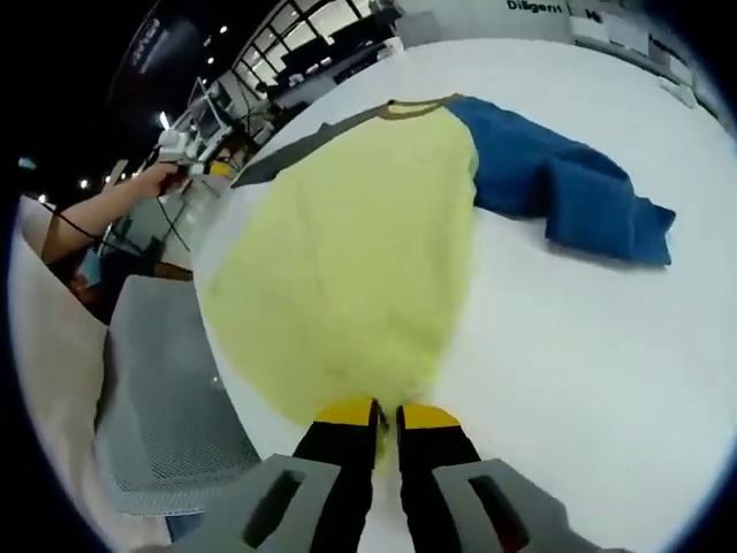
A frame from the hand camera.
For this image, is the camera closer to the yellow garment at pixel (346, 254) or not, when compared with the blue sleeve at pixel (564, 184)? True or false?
false
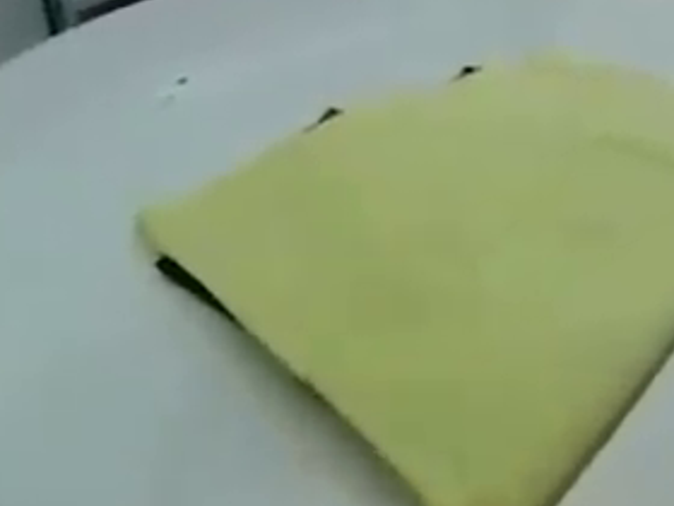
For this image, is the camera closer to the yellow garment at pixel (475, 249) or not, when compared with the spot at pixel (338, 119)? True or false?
true
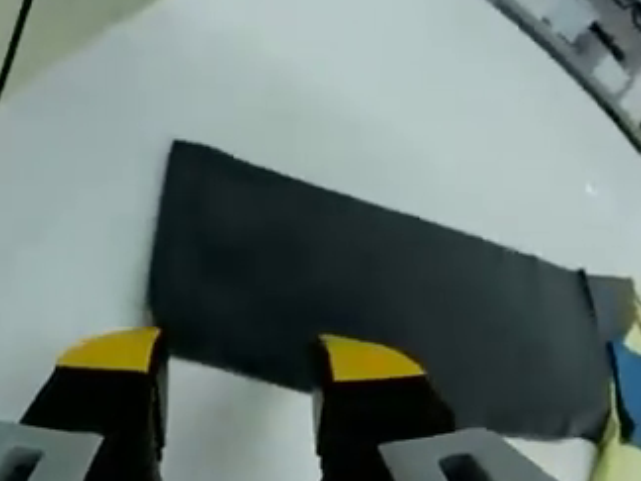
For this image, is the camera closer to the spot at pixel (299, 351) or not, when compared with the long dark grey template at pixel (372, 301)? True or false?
true
